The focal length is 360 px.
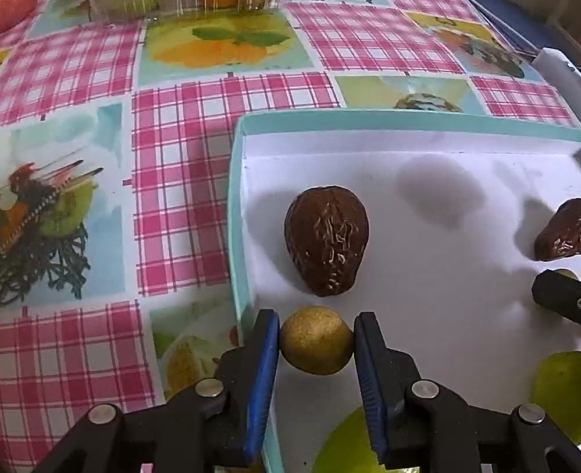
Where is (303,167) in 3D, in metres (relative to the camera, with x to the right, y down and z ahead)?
(0.007, -0.035, 0.180)

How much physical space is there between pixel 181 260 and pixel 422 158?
0.143 m

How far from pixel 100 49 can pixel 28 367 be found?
214 mm

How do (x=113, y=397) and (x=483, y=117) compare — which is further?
(x=483, y=117)

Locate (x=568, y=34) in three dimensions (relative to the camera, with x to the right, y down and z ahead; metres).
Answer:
(0.462, -0.338, 0.390)

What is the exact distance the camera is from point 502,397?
0.137 metres

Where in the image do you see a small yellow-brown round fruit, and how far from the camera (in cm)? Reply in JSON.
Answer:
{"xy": [316, 339], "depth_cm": 10.9}

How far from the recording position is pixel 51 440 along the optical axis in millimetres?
109

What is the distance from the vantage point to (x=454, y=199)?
18.5 centimetres

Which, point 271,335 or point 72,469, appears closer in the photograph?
point 72,469

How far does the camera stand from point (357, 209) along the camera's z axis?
14.0 cm

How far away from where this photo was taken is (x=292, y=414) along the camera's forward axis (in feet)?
0.421

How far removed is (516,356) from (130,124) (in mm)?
241

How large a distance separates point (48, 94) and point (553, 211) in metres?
0.349

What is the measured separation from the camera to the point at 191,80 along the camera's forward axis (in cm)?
19.7

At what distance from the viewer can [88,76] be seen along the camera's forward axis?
192 millimetres

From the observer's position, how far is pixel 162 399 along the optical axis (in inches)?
4.99

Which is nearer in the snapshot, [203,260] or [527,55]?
[203,260]
